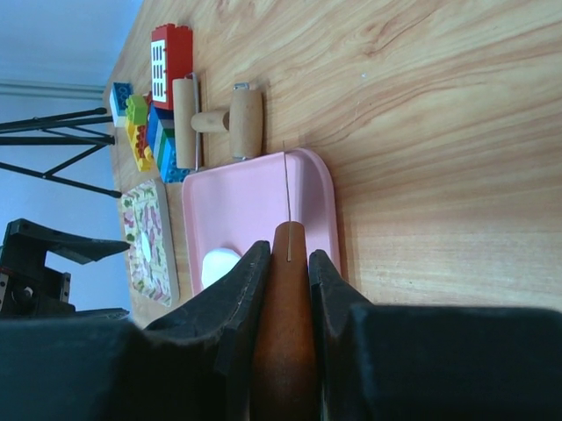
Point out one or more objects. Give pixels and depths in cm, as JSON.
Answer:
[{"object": "scraper", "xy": [285, 333], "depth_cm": 9.0}]

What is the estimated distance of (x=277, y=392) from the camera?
0.260ft

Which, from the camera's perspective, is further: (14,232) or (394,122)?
(14,232)

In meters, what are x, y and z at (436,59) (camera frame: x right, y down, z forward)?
(0.083, -0.081, 0.194)

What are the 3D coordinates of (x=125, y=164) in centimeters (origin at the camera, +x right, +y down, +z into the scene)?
(-34.5, -10.3, 86.2)

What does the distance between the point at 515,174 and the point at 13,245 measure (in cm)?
49.2

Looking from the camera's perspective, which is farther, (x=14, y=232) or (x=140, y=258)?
(x=140, y=258)

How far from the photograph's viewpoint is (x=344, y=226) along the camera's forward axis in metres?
0.272

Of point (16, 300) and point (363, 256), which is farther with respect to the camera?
point (16, 300)

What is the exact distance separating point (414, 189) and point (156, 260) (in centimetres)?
58.9

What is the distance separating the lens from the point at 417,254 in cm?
22.0

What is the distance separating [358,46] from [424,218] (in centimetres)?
11.9

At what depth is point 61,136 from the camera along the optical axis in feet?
2.809

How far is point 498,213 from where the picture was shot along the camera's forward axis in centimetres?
17.6

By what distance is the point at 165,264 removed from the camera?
2.162 feet

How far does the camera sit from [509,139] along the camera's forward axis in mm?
168

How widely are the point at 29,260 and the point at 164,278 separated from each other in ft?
0.833

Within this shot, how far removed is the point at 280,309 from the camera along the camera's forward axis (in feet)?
0.325
